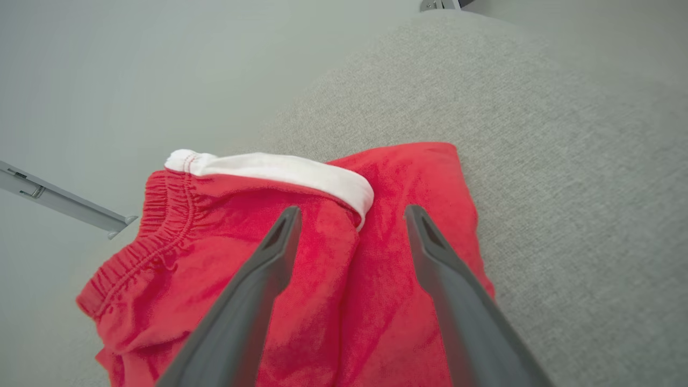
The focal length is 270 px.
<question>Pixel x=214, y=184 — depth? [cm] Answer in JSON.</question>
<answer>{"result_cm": 17.2}</answer>
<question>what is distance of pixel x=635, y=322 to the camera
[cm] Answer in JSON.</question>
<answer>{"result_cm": 9.1}</answer>
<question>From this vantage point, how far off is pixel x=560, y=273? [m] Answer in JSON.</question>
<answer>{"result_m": 0.109}</answer>
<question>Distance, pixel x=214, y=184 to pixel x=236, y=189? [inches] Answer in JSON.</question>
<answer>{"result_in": 0.7}</answer>
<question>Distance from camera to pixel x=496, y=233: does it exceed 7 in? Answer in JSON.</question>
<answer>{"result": false}</answer>
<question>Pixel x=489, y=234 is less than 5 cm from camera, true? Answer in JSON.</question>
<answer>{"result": false}</answer>
